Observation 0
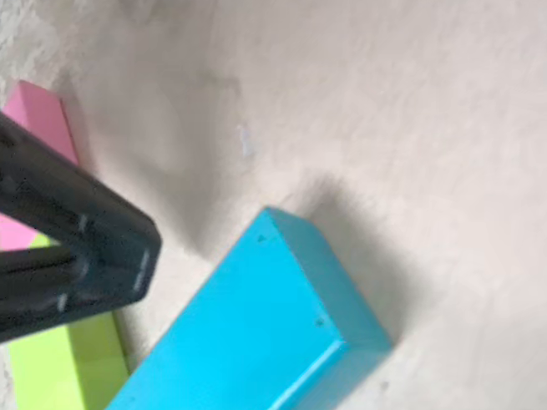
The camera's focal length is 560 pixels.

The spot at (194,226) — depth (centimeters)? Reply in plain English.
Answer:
The estimated depth of the spot at (194,226) from the camera is 13 cm.
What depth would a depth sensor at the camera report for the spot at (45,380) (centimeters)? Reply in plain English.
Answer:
The spot at (45,380) lies at roughly 13 cm from the camera.
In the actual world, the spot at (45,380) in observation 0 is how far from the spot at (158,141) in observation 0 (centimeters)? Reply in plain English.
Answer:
The spot at (45,380) in observation 0 and the spot at (158,141) in observation 0 sit about 6 cm from each other.
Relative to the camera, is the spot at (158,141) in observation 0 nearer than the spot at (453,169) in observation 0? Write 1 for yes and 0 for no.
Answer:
0
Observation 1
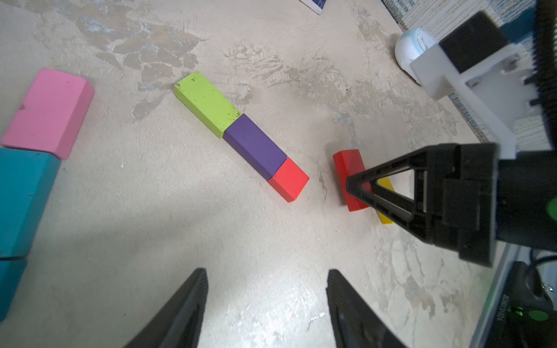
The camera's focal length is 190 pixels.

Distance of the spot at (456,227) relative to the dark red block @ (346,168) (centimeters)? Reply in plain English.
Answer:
The spot at (456,227) lies at a distance from the dark red block @ (346,168) of about 10 cm.
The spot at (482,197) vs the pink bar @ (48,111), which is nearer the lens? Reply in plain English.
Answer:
The nearer to the camera, of the spot at (482,197) and the pink bar @ (48,111), is the spot at (482,197).
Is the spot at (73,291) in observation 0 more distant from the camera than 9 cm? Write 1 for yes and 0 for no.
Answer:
1
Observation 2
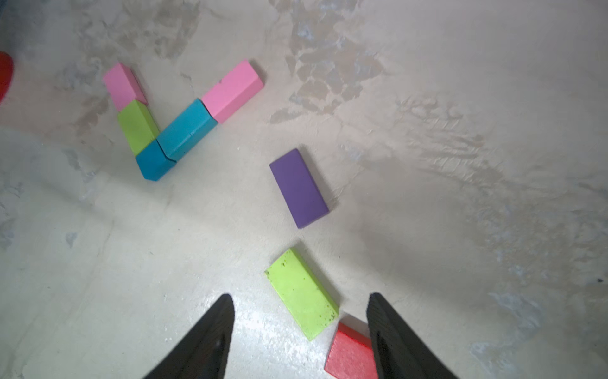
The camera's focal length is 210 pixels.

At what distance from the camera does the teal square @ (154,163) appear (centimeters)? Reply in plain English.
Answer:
The scene depth at the teal square @ (154,163) is 22 cm.
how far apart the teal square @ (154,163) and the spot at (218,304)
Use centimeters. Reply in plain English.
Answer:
The direct distance between the teal square @ (154,163) and the spot at (218,304) works out to 19 cm.
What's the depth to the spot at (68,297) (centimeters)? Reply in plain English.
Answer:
From the viewpoint of this photo, the spot at (68,297) is 23 cm away.
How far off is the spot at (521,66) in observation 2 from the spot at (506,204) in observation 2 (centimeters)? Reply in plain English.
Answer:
As the crow flies, the spot at (506,204) in observation 2 to the spot at (521,66) in observation 2 is 11 cm.
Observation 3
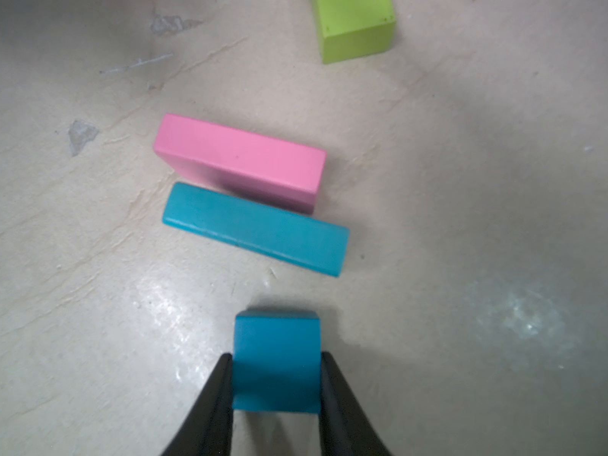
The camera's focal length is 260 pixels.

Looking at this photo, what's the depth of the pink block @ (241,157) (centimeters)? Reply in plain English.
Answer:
The distance between the camera and the pink block @ (241,157) comes out to 9 cm.
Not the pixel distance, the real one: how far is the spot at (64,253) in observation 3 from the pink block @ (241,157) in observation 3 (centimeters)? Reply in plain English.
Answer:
Between the spot at (64,253) in observation 3 and the pink block @ (241,157) in observation 3, the distance is 10 cm.
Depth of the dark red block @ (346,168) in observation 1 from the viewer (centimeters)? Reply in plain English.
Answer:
The distance between the camera and the dark red block @ (346,168) in observation 1 comes out to 21 cm.
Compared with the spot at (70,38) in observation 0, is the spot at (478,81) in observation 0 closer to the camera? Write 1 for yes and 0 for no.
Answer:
1
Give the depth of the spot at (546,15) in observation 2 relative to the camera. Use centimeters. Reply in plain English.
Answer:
The spot at (546,15) in observation 2 lies at roughly 19 cm from the camera.
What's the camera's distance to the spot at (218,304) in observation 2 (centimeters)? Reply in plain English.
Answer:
The z-distance from the camera to the spot at (218,304) in observation 2 is 9 cm.
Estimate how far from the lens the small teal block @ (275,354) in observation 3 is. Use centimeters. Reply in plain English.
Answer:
From the look of it, the small teal block @ (275,354) in observation 3 is 9 cm from the camera.
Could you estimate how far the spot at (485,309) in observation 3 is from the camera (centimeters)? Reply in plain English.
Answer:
The estimated depth of the spot at (485,309) in observation 3 from the camera is 10 cm.
